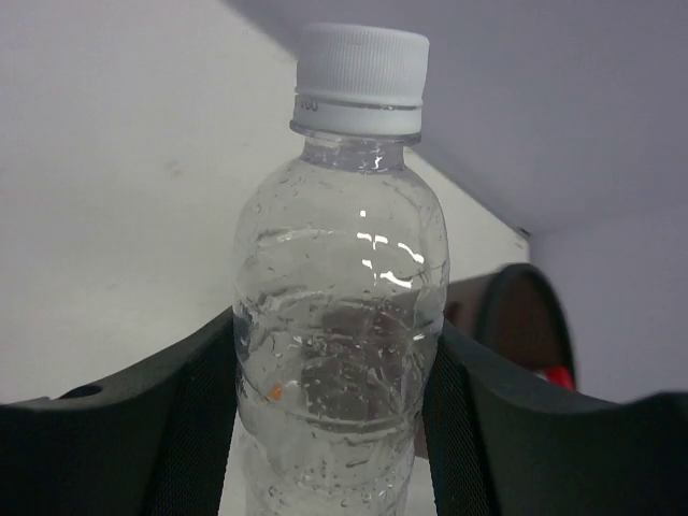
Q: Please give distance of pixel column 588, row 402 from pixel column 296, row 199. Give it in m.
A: 0.072 meters
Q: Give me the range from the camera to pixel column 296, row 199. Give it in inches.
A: 3.9 inches
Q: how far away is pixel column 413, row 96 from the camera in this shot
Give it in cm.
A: 9.5 centimeters
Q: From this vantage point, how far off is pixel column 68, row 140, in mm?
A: 368 millimeters
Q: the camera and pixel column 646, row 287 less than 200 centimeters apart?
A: Yes
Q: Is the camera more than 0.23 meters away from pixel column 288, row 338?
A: No
